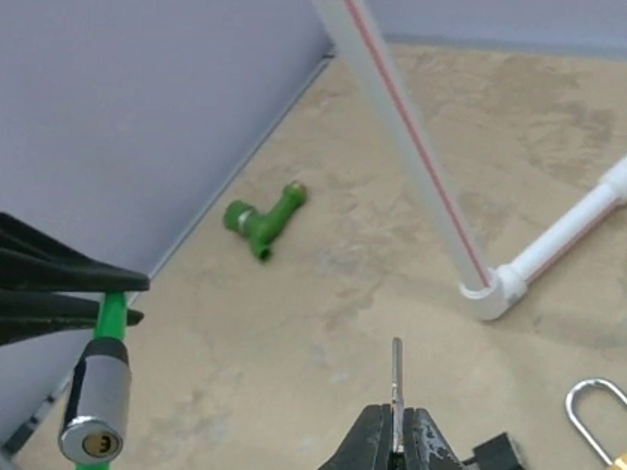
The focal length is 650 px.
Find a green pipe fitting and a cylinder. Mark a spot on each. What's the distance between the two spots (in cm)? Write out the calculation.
Green pipe fitting: at (253, 225), depth ≈ 74.5 cm
Cylinder: at (95, 422), depth ≈ 22.3 cm
Difference in the image plane ≈ 15.5 cm
Depth difference = 74.5 - 22.3 = 52.2 cm
Straight-line distance = sqrt(difference in the image plane^2 + depth difference^2) = sqrt(15.5^2 + 52.2^2) = 54.5 cm
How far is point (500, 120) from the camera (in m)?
0.726
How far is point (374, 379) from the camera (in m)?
0.601
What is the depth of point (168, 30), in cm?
79.9
